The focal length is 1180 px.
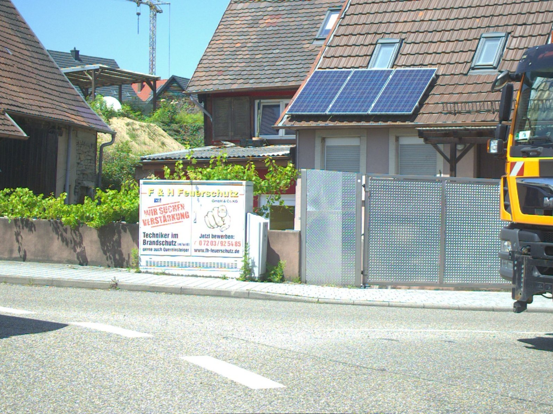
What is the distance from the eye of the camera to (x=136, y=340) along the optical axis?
11040mm

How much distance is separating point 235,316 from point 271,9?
19.1m

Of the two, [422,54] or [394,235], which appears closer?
[394,235]

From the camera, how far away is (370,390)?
8503 mm

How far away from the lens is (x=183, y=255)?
63.3 ft

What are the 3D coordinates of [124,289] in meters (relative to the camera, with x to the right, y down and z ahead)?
(-2.25, 1.22, 17.52)

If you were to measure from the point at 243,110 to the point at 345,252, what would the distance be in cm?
1190

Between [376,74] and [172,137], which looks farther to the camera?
[172,137]

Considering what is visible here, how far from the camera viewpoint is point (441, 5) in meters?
26.8

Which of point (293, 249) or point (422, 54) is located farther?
point (422, 54)

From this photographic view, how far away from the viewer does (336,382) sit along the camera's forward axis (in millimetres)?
8970

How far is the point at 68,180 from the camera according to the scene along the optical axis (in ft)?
104

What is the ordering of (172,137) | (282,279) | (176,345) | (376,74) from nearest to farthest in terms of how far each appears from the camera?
(176,345) < (282,279) < (376,74) < (172,137)

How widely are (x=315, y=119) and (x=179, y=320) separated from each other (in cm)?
1282

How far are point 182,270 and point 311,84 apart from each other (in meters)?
10.9

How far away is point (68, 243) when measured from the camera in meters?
20.4

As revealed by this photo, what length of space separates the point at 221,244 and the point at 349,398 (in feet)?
36.5

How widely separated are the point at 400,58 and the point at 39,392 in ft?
61.7

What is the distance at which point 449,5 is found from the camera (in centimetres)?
2669

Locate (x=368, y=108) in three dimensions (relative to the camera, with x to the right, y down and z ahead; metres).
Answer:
(1.95, -2.06, 24.95)

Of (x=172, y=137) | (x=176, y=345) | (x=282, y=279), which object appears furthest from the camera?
(x=172, y=137)

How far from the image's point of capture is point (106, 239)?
2028 cm

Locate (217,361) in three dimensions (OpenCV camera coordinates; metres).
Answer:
(-0.49, 1.28, 9.84)
